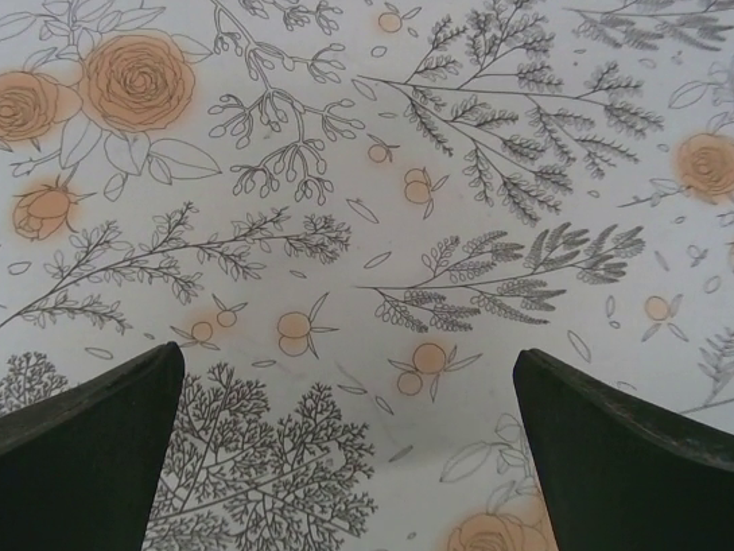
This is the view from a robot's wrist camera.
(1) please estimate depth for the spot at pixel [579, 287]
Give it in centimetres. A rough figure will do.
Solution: Roughly 20 centimetres from the viewpoint.
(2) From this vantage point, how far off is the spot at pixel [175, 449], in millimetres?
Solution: Roughly 166 millimetres.
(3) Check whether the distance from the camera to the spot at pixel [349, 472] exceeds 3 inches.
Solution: yep
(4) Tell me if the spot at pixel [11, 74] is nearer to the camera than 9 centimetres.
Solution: nope
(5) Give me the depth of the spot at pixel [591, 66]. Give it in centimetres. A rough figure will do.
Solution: I'd say 22 centimetres.
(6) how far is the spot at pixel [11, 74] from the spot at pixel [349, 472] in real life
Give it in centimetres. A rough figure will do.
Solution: Straight line: 18 centimetres.
